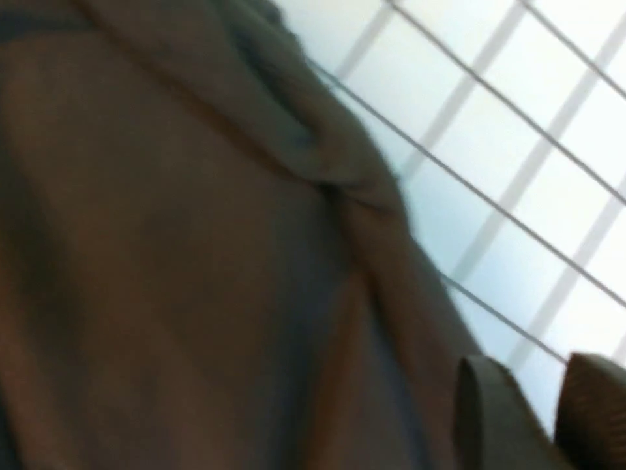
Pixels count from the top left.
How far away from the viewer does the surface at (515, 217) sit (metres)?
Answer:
0.255 m
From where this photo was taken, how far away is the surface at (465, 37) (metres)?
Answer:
0.242 m
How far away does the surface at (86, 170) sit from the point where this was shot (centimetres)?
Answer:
22.2 cm
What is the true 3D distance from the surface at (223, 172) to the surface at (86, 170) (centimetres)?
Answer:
5.0 cm
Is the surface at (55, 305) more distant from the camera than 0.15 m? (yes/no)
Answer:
Yes
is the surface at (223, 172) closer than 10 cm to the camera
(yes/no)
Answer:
No
